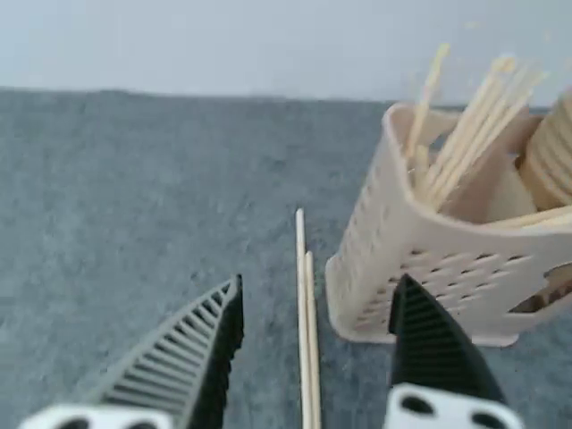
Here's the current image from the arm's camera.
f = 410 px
(1) What distance separates pixel <61, 347> from the camera, in cm? Digits only.
Solution: 25.7
(2) How far off is pixel <117, 266> from whoever took this picture, in cm? Digits only.
Solution: 29.1
(3) how far away is pixel <424, 364> from pixel <61, 347>
Report lengths in cm. Digits only.
Solution: 24.7
(4) For the log: distance between pixel <332, 210> and pixel <117, 266>, in cm? Digits only.
Solution: 17.2
(5) Which is the more faraway one, pixel <251, 358> or pixel <490, 395>?
Solution: pixel <251, 358>
